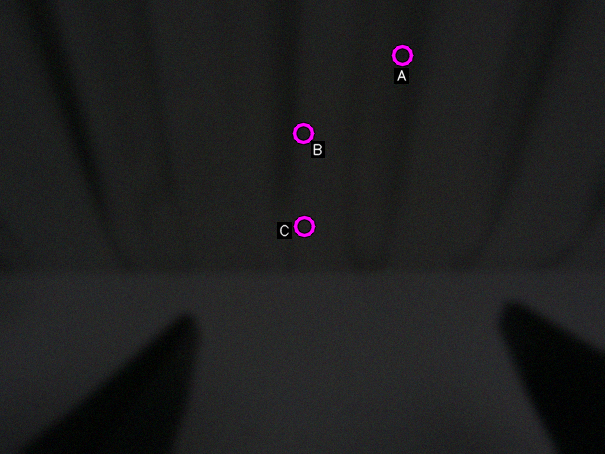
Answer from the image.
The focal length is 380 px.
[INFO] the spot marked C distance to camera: 49.3 centimetres
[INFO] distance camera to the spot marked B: 40.2 centimetres
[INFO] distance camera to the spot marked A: 38.0 centimetres
